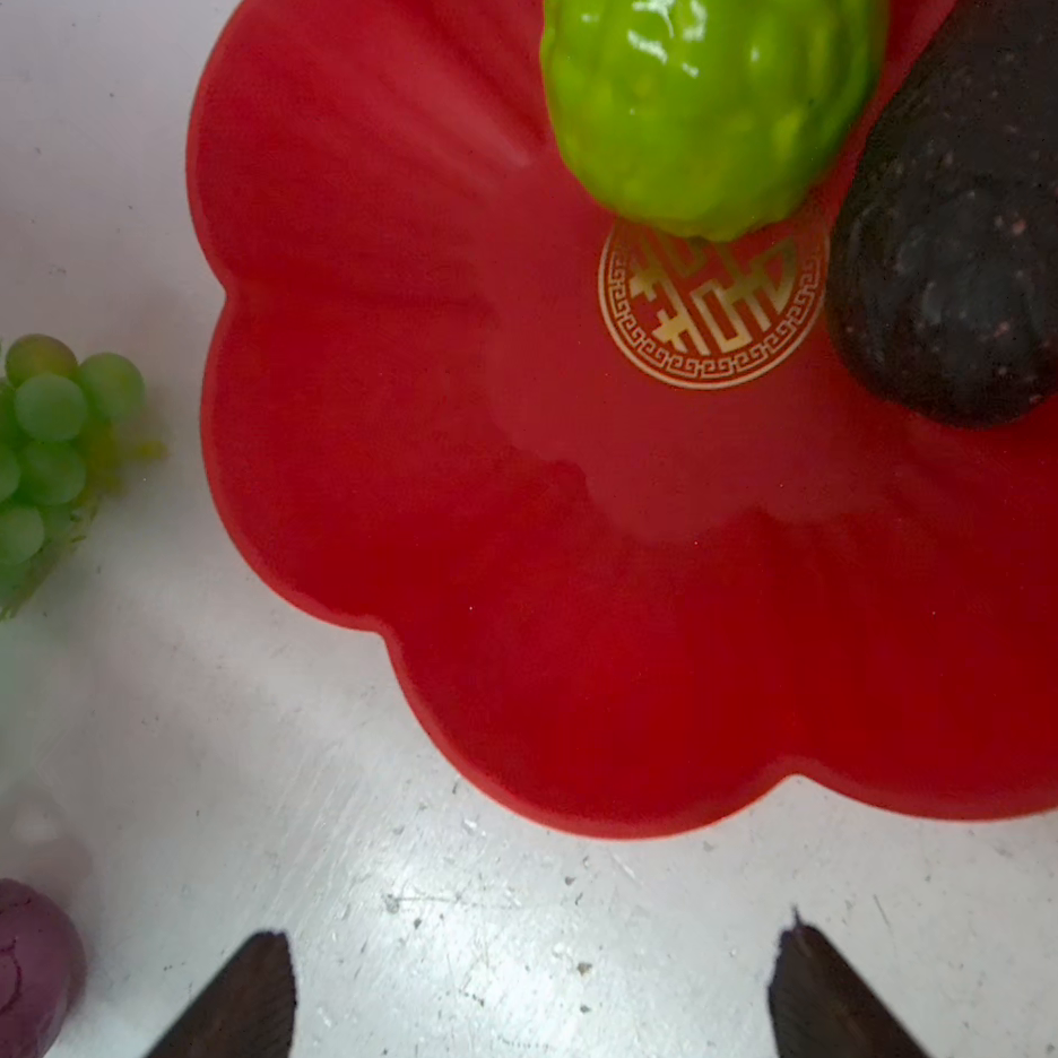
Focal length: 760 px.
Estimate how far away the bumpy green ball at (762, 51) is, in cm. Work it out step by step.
Actual size: about 7.4 cm
Edges: (541, 51), (883, 51)
Apparent size = 883 - 541 = 342 px
Depth = focal length * actual size / apparent size = 760 * 7.4 / 342 = 16.4 cm
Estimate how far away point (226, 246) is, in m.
0.197
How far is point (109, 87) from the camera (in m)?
0.264
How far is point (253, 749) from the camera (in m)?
0.227
